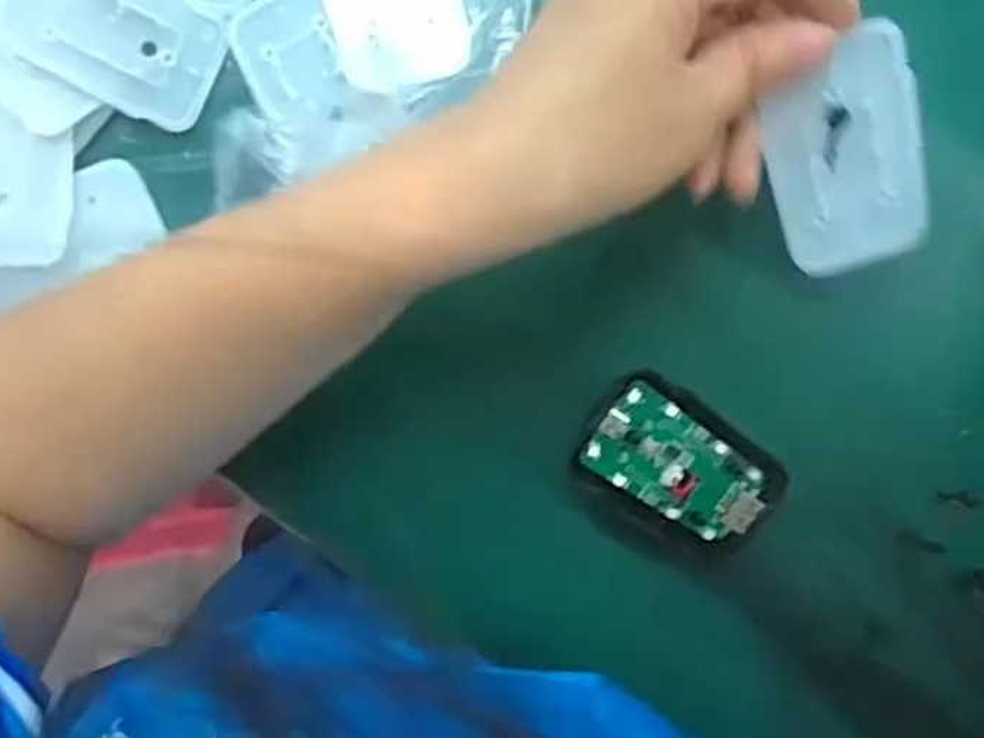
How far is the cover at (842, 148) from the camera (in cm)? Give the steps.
Edges: (862, 20), (862, 269)
True span ≈ 7.6 cm
Span in pixels = 269 - 20 = 249 px
Focal length ≈ 910 px
Distance = focal length × true span / span in pixels = 910 × 7.6 / 249 = 27.8 cm
